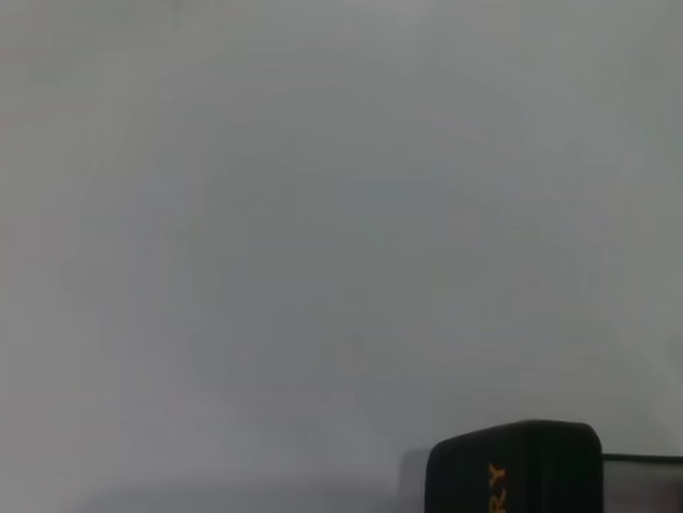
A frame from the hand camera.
Depth to pixel x=342, y=183, please. (in mm) No need to be exact. Number only. 341
how far away is pixel x=323, y=406 from the camera in this shot
(in mm) No need to be exact. Number only. 318
Measure the straight-line distance from pixel x=233, y=481 to pixel x=546, y=351. (in mm) No need to be exact. Number only. 128
is pixel x=546, y=351 further away than 500 mm from cam
Yes or no? No
From the camera, how far is pixel x=208, y=37? (in mm) No need to be exact. Number only. 358
Let me know the depth of pixel x=306, y=190. (in mm) No need to be exact. Number only. 341
How far is pixel x=306, y=190 to pixel x=208, y=37? (in mm) No need to be exact. Number only. 79
